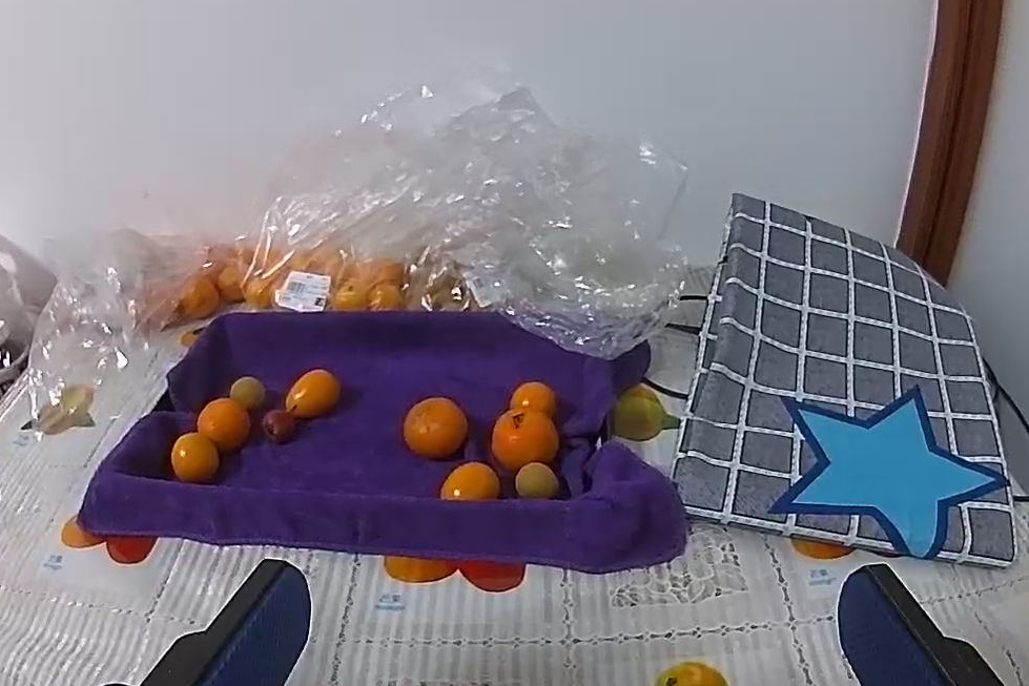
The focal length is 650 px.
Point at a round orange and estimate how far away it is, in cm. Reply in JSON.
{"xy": [523, 434], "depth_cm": 39.7}
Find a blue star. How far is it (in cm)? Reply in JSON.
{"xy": [886, 468], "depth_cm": 39.1}
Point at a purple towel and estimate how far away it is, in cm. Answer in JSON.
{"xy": [343, 496], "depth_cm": 34.3}
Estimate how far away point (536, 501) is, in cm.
35.0
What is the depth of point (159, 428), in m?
0.39
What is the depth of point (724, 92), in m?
0.59
